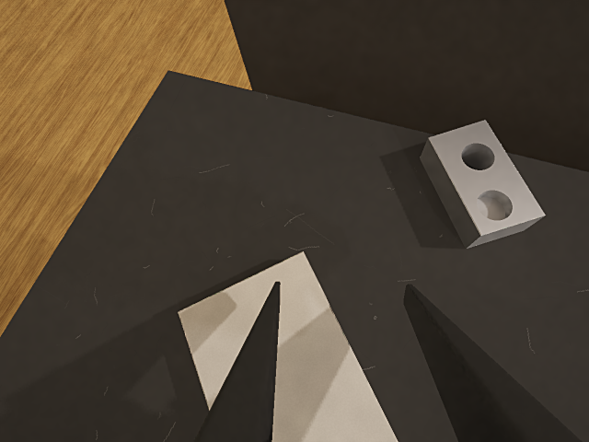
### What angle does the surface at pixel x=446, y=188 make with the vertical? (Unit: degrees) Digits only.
0

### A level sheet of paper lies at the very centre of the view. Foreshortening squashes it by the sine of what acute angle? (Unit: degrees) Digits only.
68

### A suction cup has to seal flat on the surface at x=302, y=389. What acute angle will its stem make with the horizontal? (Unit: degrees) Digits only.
90

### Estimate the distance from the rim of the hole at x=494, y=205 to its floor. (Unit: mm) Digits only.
10

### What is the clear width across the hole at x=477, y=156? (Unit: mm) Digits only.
20

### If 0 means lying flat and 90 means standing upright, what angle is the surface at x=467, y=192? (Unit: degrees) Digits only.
0

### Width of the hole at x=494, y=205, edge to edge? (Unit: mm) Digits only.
20

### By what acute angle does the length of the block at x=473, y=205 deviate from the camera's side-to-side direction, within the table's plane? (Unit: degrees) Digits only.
74

